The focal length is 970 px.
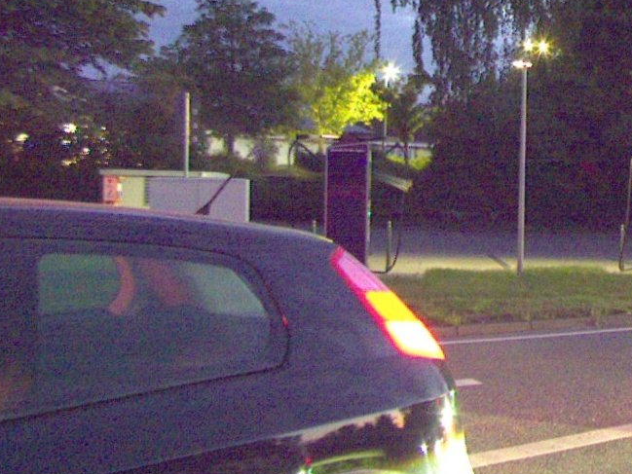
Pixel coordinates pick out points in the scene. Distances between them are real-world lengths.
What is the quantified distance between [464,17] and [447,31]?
0.88 m

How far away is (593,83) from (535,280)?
21039 mm

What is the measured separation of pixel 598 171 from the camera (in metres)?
34.7

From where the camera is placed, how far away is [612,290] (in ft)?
48.7

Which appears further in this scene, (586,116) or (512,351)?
(586,116)

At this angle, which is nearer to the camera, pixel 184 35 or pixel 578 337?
pixel 578 337

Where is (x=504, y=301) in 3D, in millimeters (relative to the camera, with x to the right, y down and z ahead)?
(2548, 845, 12930)

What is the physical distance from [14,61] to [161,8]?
3.90m

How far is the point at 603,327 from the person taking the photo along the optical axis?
1118cm

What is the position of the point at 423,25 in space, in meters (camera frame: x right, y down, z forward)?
(4.03, -7.66, 36.26)

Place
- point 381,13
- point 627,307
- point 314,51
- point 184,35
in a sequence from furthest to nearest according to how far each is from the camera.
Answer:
point 314,51, point 184,35, point 381,13, point 627,307

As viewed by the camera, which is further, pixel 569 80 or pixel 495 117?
pixel 569 80

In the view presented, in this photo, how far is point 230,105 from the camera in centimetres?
4869

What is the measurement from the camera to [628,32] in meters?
35.0

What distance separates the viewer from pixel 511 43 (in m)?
34.9

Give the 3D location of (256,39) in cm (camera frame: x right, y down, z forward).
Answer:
(-262, -907, 4776)

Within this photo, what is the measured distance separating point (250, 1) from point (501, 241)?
2270 centimetres

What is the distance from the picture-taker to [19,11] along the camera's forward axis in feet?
74.8

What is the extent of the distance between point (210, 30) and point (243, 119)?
4.28 m

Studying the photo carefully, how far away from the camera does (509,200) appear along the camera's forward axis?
34506 mm

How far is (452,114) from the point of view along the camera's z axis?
34784 millimetres

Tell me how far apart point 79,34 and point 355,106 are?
5427cm

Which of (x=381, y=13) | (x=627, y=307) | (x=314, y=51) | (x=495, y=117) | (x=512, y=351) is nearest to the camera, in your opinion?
(x=512, y=351)
